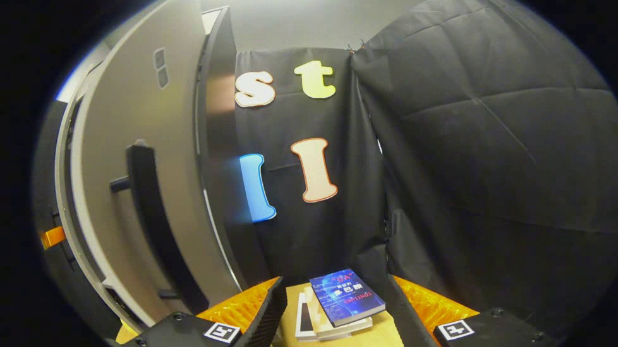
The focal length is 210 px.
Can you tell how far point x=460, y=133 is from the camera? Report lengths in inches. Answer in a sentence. From where the picture was taken, point x=460, y=133 is about 17.9in away.
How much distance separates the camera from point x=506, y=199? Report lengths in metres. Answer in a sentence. The range from the camera to point x=506, y=199 is 0.329m.
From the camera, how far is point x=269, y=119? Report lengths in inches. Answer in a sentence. In this image, the depth of point x=269, y=119 is roughly 33.6in.
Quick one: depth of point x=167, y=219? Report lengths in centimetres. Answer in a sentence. The camera sees point x=167, y=219 at a depth of 27.5cm.
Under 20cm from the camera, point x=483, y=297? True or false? false
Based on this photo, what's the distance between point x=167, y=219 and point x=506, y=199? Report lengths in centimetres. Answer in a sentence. The 3D distance between point x=167, y=219 and point x=506, y=199 comes to 75.3cm.
